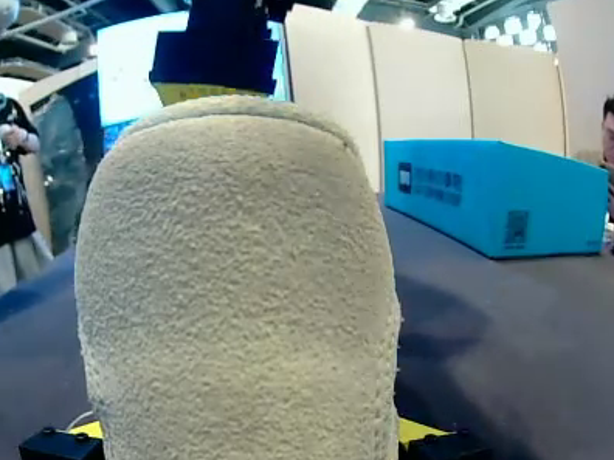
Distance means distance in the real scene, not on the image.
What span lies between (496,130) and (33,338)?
273.5 cm

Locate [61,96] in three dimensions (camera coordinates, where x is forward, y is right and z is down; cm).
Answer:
(178.7, -172.6, -111.9)

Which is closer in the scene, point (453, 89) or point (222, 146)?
point (222, 146)

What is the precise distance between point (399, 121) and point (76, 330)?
2.296 meters

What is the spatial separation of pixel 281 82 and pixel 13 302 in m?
1.728

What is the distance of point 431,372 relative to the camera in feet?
0.550

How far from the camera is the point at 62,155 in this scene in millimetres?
1859

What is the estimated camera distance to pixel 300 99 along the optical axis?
1876 mm

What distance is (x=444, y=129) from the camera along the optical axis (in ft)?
7.286

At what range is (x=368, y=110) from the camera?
210.6 cm

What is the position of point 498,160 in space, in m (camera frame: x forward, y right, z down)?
(0.331, 0.224, -0.091)

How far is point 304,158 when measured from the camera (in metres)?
0.057

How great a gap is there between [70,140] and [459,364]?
2.544 metres

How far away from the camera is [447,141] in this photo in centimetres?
43.4

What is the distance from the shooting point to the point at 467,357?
0.179 meters

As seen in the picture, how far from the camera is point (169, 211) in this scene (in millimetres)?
50

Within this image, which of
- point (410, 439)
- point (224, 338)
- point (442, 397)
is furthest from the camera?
point (442, 397)

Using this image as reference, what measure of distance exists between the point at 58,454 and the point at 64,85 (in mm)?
2707

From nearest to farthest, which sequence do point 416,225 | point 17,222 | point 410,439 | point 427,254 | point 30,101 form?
point 410,439 → point 427,254 → point 416,225 → point 17,222 → point 30,101

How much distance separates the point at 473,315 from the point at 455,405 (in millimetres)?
108

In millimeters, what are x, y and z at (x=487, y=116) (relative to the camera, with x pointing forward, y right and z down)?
(2155, 1403, -931)

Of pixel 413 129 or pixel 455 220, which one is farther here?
pixel 413 129
